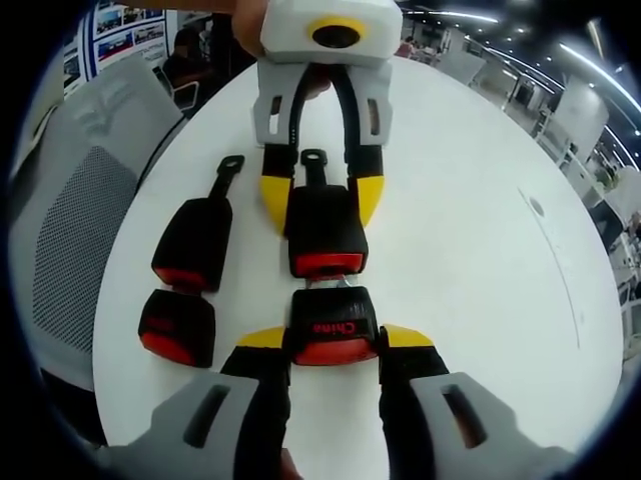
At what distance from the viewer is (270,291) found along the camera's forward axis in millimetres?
147

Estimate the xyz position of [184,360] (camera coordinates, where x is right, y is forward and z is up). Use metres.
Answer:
(-0.084, 0.089, -0.072)

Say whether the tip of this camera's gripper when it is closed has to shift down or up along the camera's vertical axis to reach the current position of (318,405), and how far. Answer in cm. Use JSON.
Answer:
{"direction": "down", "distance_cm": 4.5}

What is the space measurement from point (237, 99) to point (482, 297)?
518mm

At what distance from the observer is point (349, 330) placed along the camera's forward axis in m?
0.110

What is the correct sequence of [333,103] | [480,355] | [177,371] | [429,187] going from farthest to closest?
[333,103] → [429,187] → [480,355] → [177,371]

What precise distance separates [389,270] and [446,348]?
8.1 centimetres

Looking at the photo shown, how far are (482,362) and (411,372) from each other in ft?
0.414

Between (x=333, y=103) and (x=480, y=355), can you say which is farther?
(x=333, y=103)

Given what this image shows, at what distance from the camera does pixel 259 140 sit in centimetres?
12.9

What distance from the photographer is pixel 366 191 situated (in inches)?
6.07

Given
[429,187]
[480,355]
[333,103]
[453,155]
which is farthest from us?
[333,103]

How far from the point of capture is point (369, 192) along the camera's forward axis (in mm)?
155

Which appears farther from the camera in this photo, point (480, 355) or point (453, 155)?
point (453, 155)

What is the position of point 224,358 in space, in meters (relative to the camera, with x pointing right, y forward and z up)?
(-0.069, 0.115, -0.081)

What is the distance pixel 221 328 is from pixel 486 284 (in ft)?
0.775

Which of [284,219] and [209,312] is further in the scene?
[284,219]

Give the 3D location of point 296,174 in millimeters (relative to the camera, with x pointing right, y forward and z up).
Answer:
(-30, 210, 66)

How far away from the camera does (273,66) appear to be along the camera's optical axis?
104 millimetres

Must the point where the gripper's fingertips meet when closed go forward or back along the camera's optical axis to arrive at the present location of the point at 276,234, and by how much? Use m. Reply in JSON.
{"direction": "forward", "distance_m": 0.049}

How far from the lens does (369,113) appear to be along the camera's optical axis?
0.130 m

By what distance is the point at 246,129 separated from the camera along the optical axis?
272 millimetres

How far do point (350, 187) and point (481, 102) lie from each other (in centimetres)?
86.4

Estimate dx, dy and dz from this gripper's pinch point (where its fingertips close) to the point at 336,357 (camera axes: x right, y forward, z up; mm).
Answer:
(1, -20, -4)

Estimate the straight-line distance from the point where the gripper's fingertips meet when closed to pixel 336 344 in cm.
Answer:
2.0

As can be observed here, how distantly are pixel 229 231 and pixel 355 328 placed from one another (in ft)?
0.391

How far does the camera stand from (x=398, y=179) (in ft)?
0.745
